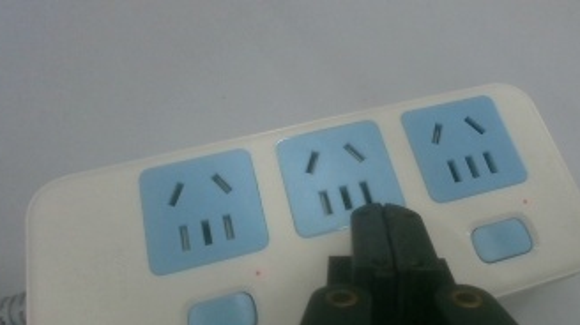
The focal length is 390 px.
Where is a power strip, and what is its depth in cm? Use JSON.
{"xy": [184, 239], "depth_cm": 11.0}
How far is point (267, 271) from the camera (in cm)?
10.9
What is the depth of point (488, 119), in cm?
13.0
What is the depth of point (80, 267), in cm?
10.6
